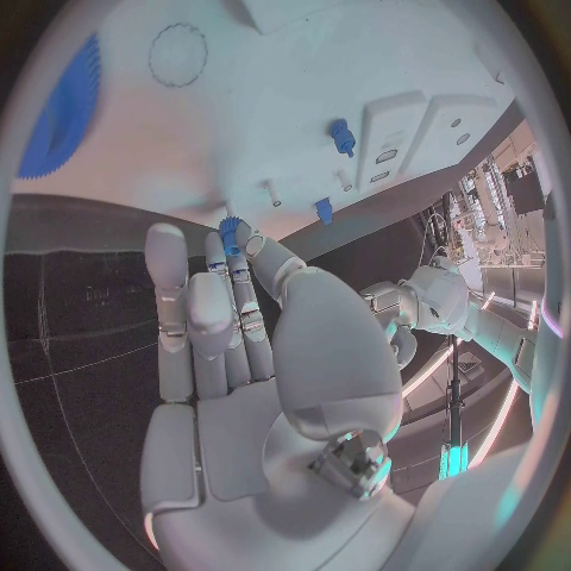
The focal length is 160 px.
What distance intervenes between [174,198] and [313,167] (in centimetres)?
12.1

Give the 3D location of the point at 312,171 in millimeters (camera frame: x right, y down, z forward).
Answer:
(30, -86, 137)

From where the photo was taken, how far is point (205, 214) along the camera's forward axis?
0.463 feet

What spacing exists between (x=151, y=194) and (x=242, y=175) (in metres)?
0.070

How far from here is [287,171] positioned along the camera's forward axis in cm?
12.7

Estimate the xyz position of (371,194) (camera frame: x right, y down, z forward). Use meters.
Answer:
(0.149, -0.118, 0.221)

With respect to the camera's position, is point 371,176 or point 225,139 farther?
point 371,176

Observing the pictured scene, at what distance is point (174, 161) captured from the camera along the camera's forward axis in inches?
2.92

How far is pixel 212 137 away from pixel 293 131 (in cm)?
5.2

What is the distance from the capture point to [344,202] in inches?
8.97

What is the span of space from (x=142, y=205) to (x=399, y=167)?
26.2 cm

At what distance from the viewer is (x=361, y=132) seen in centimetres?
9.8

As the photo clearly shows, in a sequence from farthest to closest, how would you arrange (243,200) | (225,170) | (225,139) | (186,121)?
1. (243,200)
2. (225,170)
3. (225,139)
4. (186,121)

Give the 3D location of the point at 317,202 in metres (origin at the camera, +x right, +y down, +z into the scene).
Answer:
(0.049, -0.088, 0.201)

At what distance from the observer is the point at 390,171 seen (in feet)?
0.490

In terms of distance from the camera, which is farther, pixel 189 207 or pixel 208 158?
pixel 189 207

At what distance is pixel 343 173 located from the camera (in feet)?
0.480

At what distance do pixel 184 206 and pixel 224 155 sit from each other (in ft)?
0.179

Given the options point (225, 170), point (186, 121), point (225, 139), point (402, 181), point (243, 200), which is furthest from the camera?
point (402, 181)

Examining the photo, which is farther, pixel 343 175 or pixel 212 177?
pixel 343 175

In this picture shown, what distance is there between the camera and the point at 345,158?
0.128 meters

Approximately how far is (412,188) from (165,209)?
0.384 metres

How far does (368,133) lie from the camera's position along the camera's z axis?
0.302 ft
